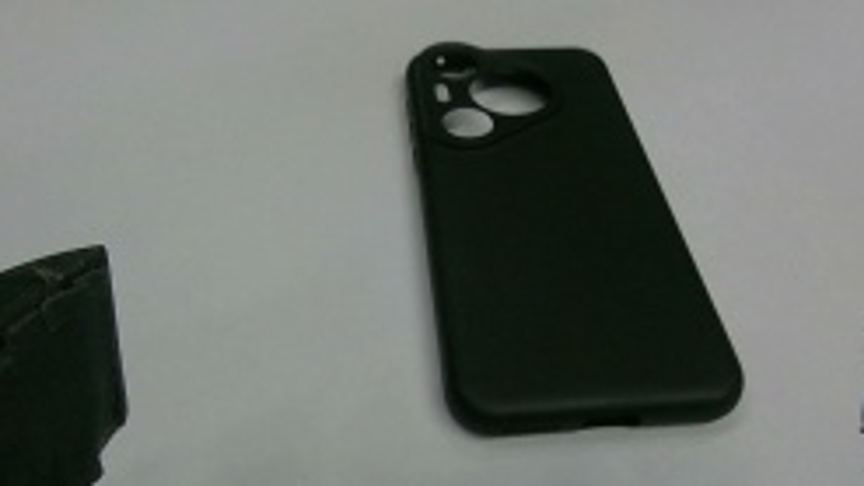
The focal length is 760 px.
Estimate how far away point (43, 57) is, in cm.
30.0
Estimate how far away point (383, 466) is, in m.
0.184
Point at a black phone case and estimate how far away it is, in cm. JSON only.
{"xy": [585, 344], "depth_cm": 20.0}
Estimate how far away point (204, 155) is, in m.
0.262
